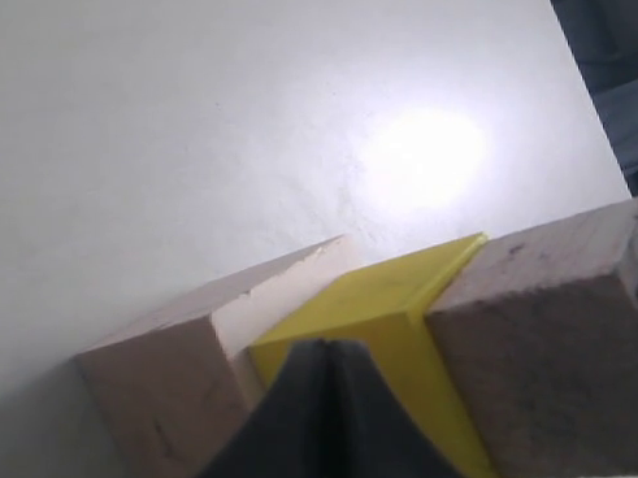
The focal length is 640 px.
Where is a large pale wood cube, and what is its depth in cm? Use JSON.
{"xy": [560, 373], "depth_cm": 14.9}
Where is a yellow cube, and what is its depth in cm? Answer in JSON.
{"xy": [376, 304], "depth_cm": 17.8}
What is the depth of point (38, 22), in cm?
27.0
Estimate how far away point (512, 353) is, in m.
0.154
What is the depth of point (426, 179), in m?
0.474
